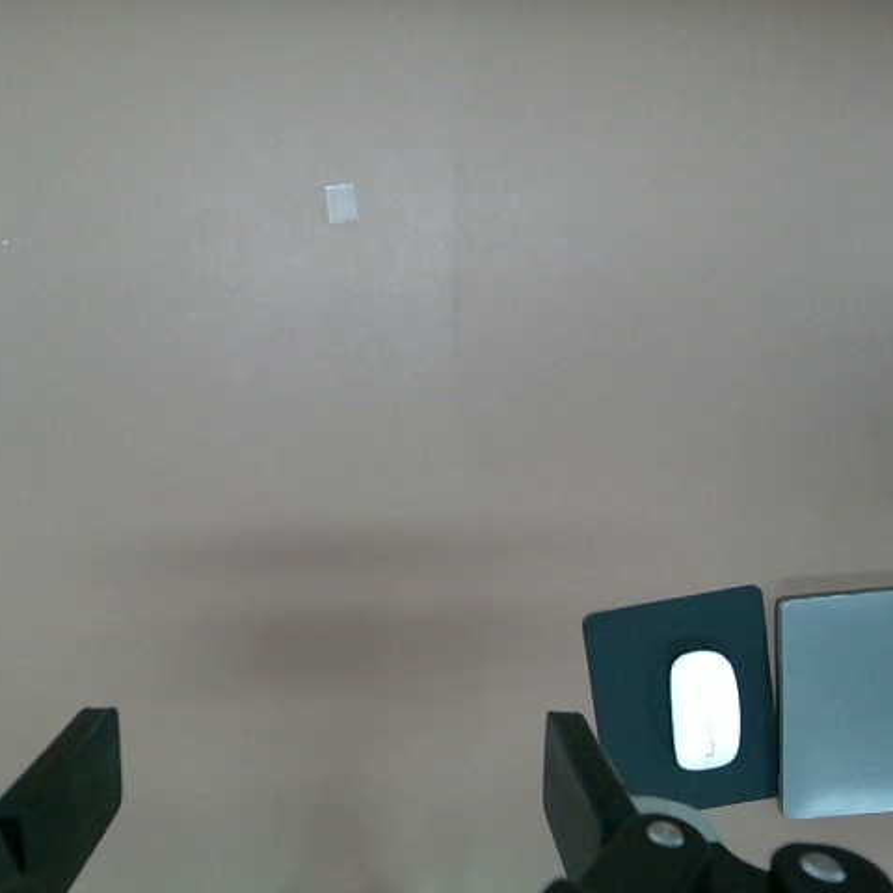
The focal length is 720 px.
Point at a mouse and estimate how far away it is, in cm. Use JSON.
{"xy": [706, 706], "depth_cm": 63.1}
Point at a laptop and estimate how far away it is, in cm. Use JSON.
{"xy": [871, 661], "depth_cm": 63.7}
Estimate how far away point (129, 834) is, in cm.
66.2
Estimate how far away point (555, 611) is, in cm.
63.6
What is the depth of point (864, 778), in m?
0.652
